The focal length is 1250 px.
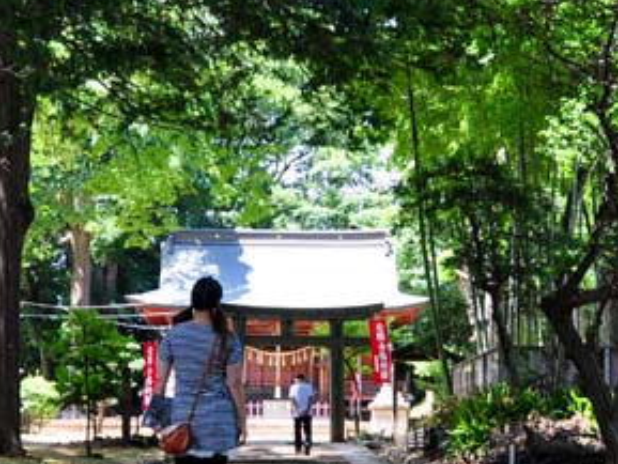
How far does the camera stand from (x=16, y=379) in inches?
650

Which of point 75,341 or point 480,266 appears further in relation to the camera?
point 75,341

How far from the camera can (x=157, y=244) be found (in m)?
40.8

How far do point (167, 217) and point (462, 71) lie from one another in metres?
19.8

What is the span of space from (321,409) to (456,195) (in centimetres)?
2164

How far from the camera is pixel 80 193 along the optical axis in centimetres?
3083

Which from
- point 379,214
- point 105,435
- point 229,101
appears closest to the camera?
point 229,101

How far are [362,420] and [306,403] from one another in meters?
17.3

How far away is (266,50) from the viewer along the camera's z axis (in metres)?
11.8

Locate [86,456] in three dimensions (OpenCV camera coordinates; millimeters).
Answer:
(-3396, 3426, 18922)

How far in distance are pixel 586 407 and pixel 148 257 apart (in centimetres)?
2766

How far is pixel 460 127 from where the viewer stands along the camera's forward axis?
16.9 meters

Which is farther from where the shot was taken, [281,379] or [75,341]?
[281,379]

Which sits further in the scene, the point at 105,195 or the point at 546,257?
the point at 105,195

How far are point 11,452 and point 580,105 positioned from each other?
850 centimetres

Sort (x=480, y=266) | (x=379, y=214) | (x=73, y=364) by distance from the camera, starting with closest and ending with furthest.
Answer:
(x=480, y=266) < (x=73, y=364) < (x=379, y=214)

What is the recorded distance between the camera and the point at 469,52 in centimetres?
1292

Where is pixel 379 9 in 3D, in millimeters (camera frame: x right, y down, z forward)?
(581, -1824, 10462)

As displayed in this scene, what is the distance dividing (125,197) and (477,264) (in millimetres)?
13395

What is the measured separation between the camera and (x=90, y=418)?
20.8 m

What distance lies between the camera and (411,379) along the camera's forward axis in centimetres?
4004

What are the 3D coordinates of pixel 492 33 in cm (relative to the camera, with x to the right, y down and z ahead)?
(181, -195, 1250)

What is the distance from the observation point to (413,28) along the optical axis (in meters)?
11.1
